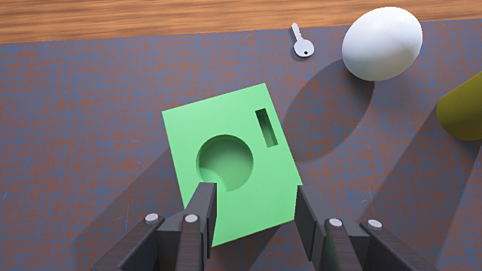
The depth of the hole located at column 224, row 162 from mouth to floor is 1.4 centimeters.
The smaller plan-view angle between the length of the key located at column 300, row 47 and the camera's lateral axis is 75 degrees.
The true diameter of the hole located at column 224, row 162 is 4.1 centimeters.
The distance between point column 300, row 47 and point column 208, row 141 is 16.3 centimeters.
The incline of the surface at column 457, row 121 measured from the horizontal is 84 degrees.
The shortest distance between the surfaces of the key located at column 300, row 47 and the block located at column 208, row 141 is 8.1 centimeters.
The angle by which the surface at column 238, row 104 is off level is 0 degrees.
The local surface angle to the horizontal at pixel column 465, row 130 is 84 degrees.
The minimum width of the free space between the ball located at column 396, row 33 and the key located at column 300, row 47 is 3.0 centimeters.
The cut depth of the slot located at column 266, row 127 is 1.4 centimeters.
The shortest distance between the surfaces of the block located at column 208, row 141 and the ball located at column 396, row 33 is 9.6 centimeters.
